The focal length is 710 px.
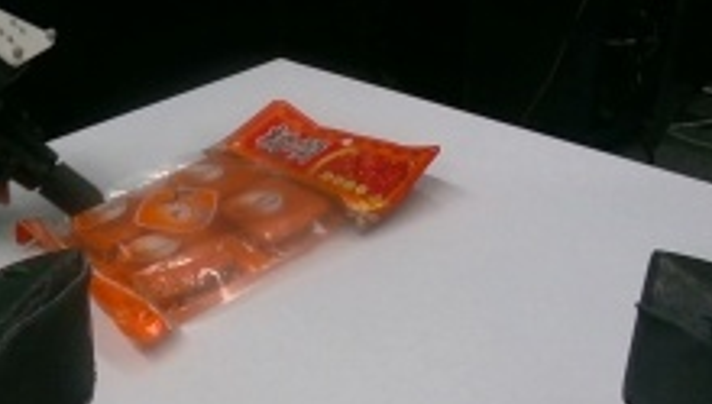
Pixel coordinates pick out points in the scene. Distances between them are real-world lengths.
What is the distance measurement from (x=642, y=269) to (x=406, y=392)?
6.68 inches

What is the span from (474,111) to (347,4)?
391 mm

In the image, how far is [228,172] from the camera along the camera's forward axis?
1.693 feet

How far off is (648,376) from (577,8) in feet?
5.218

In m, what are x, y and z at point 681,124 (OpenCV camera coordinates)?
(0.914, -0.214, 2.104)

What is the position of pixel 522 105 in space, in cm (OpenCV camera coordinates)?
(38.1, -22.1, 169.4)

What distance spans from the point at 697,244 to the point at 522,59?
1.255 m

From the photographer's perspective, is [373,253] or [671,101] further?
[671,101]

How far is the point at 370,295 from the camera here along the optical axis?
1.335 feet

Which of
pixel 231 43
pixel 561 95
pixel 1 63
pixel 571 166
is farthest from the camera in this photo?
pixel 561 95

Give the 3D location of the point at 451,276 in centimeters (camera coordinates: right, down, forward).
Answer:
(5.6, 4.5, 42.1)

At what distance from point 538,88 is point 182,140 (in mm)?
1213

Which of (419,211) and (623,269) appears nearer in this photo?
(623,269)

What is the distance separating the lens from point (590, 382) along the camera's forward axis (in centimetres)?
34.0

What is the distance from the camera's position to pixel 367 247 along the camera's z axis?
1.486ft

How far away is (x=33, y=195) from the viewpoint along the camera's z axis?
1.749 ft

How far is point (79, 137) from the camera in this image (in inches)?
24.62

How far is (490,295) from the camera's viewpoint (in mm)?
403

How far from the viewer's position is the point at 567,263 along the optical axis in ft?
1.404

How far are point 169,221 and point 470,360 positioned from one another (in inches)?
8.62

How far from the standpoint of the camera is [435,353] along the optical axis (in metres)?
0.361

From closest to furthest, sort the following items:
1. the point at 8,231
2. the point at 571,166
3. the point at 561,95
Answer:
the point at 8,231 → the point at 571,166 → the point at 561,95

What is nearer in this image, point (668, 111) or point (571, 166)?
point (571, 166)
